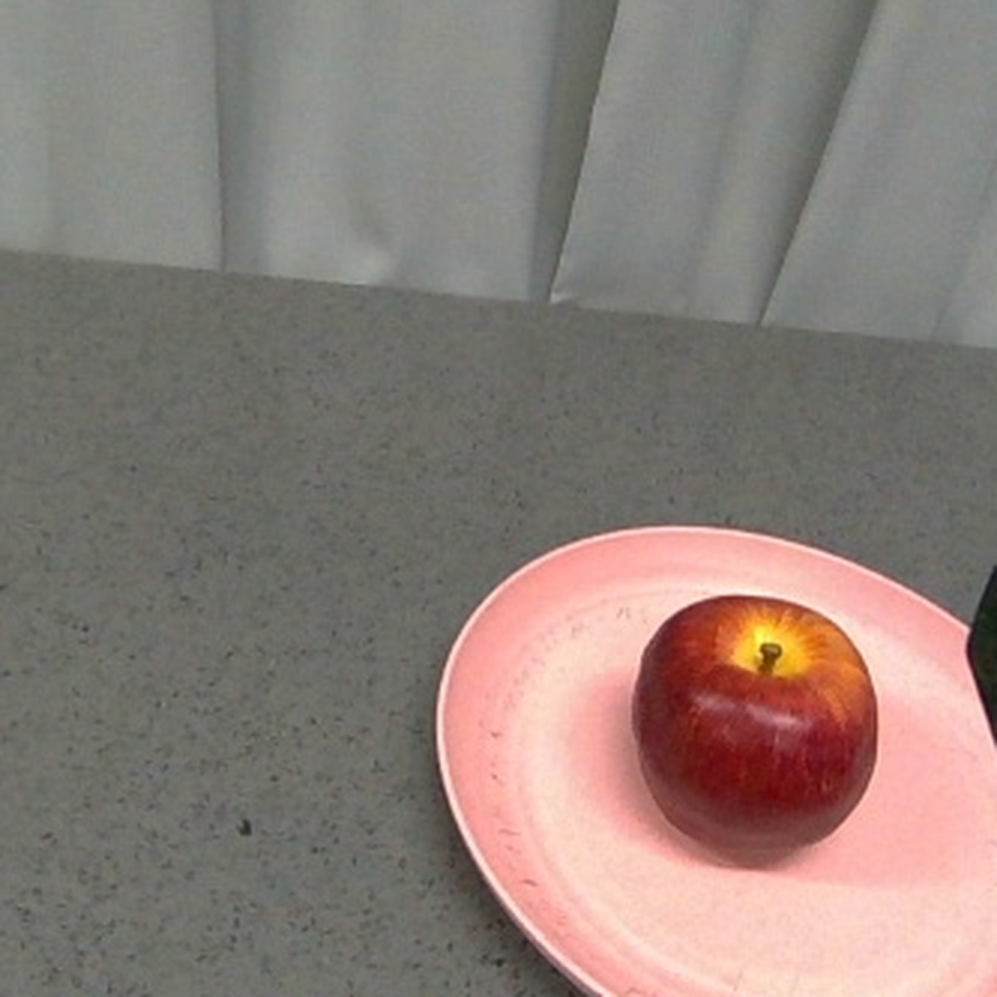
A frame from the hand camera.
Measured left/right from the fingertips, the plate located at (881, 959) sits 157 mm right.
To line the gripper up with the apple located at (755, 705), it should move 115 mm right and 202 mm down.
To be aimed dead at the plate located at (881, 959), I should move in my camera view down.
